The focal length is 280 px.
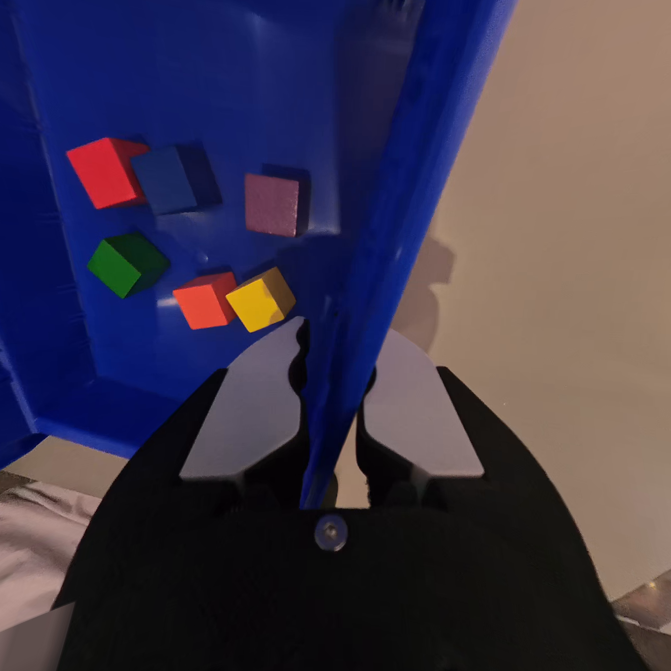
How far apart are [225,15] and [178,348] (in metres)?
0.184

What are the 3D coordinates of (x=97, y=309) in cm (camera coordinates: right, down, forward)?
(-17.1, -1.9, 20.3)

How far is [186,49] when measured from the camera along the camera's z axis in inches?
5.09

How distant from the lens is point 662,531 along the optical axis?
0.227 meters

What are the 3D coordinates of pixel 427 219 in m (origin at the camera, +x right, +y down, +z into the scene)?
(0.021, -0.026, 0.064)

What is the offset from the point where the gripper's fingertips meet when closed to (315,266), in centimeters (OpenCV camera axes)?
(-1.1, -3.4, 1.9)

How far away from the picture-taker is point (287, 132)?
137 mm

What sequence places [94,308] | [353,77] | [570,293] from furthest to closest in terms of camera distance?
1. [94,308]
2. [570,293]
3. [353,77]

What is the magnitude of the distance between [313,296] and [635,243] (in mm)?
164

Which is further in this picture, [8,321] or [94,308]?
[94,308]

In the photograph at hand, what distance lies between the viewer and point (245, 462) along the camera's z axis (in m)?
0.066

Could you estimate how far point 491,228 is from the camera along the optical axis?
0.144 metres

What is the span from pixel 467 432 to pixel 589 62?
15.4 centimetres

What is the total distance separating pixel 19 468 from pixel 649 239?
608 millimetres

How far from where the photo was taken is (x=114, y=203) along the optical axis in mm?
144

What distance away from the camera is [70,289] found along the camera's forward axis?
192 millimetres

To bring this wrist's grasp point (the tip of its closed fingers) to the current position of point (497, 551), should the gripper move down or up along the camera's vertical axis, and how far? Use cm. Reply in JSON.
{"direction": "down", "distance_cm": 4.3}

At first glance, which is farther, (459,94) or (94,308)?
(94,308)

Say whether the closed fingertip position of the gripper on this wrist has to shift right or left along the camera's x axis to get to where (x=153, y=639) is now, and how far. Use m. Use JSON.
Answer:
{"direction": "left", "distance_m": 0.024}

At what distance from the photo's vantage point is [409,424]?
0.075 m

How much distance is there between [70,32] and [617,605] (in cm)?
67.9

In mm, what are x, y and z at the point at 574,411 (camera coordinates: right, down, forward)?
(158, 50, 186)

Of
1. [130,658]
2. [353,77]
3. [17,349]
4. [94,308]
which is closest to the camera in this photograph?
[130,658]

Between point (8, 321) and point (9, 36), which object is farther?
point (8, 321)

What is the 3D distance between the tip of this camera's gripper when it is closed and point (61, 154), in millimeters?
181

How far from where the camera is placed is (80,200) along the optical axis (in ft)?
0.551

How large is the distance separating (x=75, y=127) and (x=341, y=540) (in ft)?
0.749
